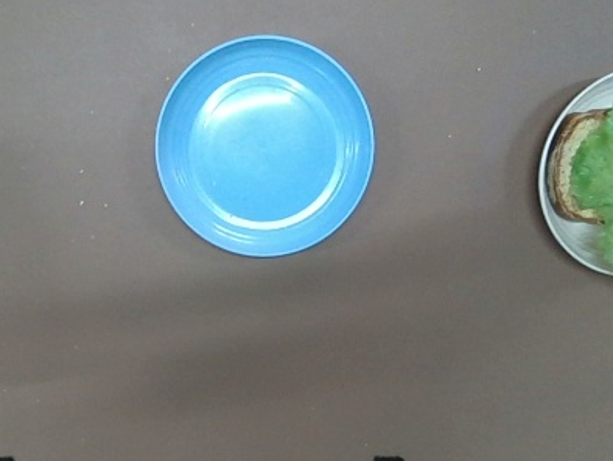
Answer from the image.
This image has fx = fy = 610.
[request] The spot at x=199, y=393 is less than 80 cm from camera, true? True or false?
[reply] true
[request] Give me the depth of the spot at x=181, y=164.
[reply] It's roughly 55.1 cm from the lens.
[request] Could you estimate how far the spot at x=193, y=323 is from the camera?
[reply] Somewhere near 58.4 cm.
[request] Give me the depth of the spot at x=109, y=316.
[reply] Approximately 57.2 cm.
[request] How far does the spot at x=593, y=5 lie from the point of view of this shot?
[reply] Close to 59.5 cm.
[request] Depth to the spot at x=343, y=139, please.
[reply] Around 57.0 cm.
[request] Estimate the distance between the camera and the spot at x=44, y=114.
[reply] The spot at x=44, y=114 sits about 53.8 cm away.
